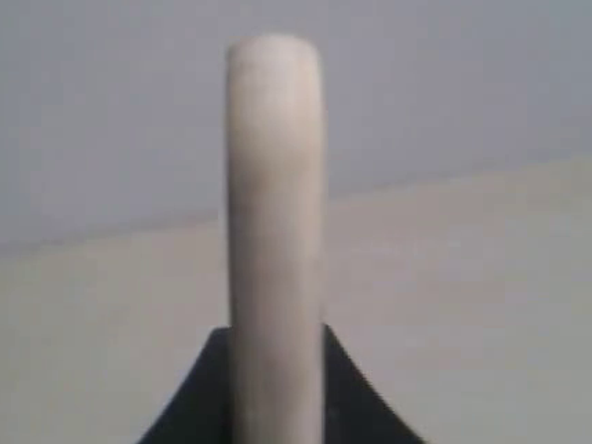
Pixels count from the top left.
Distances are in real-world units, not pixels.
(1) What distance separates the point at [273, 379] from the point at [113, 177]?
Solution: 42 centimeters
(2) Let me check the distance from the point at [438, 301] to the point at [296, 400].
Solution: 33 centimeters
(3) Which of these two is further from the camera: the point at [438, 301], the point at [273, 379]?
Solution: The point at [438, 301]
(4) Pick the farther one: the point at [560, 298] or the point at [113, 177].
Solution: The point at [113, 177]
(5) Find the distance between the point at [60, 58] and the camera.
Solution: 41 centimeters
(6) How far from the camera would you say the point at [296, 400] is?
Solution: 8 centimeters
